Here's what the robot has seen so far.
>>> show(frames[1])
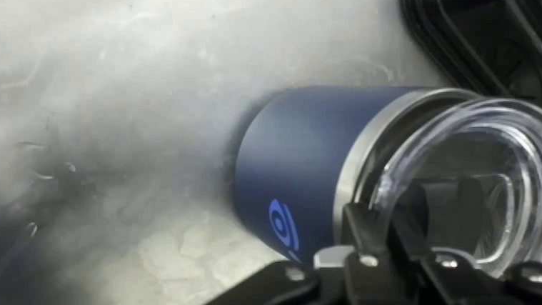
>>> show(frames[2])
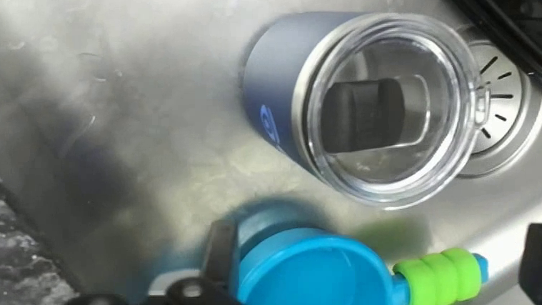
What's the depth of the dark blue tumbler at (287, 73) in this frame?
The dark blue tumbler at (287, 73) sits about 26.2 cm away.

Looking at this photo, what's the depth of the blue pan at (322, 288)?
Around 37.8 cm.

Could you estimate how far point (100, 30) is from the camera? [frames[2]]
The depth is 30.0 cm.

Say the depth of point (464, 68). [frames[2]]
24.8 cm from the camera.

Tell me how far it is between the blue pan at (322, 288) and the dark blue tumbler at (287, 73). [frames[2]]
Somewhere around 18.3 cm.

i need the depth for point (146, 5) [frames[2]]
Roughly 30.3 cm.

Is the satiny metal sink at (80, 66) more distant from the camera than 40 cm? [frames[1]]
No.

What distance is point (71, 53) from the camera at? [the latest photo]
29.9 cm.

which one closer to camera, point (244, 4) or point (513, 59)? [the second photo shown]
Point (244, 4).

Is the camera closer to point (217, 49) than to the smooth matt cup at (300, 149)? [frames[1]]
No.

